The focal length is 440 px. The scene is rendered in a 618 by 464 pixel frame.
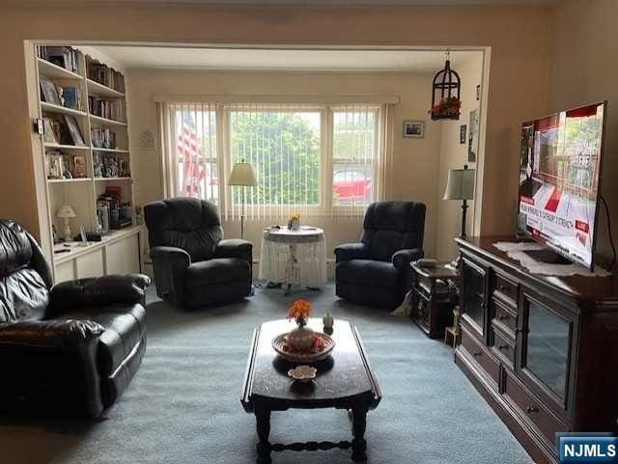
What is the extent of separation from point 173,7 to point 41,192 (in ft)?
5.21

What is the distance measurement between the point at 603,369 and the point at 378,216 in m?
3.13

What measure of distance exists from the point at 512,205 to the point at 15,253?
130 inches

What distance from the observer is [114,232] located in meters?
4.60

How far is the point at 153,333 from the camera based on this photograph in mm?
3586

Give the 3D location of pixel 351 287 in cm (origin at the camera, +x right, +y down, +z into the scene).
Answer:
(43, 55, 431)

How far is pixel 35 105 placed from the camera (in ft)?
10.1

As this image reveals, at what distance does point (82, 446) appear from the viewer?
2.13 meters

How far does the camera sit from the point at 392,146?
529 cm

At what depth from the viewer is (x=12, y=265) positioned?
267cm

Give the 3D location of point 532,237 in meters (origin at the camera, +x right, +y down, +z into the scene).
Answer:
(1.32, 0.03, 2.57)

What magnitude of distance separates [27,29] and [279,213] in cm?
310

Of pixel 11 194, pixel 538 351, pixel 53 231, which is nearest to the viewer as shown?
pixel 538 351

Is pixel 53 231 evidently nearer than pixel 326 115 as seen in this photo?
Yes

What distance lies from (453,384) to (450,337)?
666 mm

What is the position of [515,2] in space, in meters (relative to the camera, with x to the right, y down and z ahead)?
(1.36, -1.51, 2.87)

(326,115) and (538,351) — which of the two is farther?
(326,115)

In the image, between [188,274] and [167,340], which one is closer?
[167,340]

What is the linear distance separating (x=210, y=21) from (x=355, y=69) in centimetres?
252

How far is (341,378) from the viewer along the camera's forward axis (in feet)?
6.59

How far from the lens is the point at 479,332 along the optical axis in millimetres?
2705

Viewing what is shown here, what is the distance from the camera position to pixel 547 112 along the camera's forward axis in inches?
117

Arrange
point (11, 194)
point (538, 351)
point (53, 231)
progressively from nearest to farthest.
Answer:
point (538, 351)
point (11, 194)
point (53, 231)
